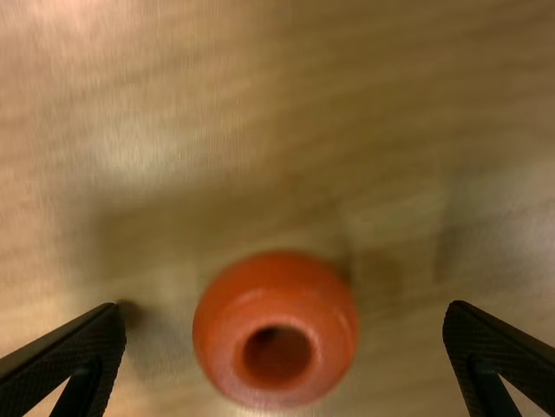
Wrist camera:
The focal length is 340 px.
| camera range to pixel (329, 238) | 10 cm. |
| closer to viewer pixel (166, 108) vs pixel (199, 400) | Pixel (166, 108). |
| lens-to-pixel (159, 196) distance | 9 cm. |
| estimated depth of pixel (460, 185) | 9 cm. |
